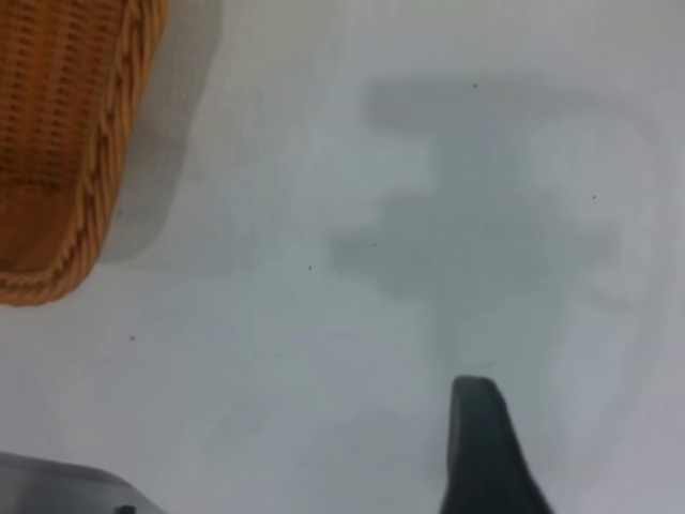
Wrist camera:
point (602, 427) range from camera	38.7 cm.
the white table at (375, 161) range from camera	35.4 cm.
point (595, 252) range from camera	36.5 cm.
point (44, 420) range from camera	38.4 cm.
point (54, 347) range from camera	37.5 cm.
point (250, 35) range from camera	34.0 cm.
